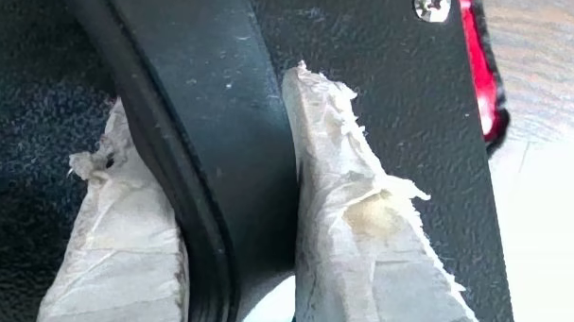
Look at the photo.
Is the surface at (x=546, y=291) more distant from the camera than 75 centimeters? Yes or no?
no
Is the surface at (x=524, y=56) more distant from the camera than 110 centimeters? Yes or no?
no
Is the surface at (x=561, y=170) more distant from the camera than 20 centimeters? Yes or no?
yes
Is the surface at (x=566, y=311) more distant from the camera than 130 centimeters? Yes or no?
no
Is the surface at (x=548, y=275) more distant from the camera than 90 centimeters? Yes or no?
no
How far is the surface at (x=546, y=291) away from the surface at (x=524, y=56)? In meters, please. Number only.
0.189
